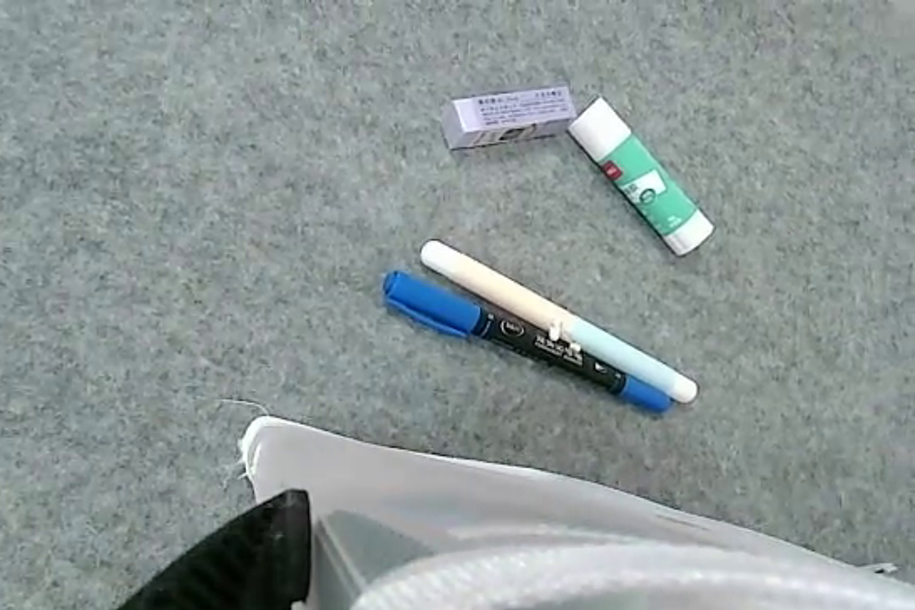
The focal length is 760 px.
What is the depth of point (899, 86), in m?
0.374
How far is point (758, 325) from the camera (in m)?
0.337
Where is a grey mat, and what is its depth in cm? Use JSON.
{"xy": [47, 201], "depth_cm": 25.4}
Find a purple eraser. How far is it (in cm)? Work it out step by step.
Pixel: (509, 117)
Opposite edges: (505, 92), (513, 140)
Apparent size = sqrt((513 - 505)^2 + (140 - 92)^2) = 49 px
Physical size: about 1.9 cm
Depth = focal length * physical size / apparent size = 760 * 1.9 / 49 = 29.5 cm
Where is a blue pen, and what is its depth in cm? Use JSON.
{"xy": [522, 340], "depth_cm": 29.7}
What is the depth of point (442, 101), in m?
0.300
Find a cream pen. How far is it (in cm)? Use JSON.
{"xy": [559, 323], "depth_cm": 29.8}
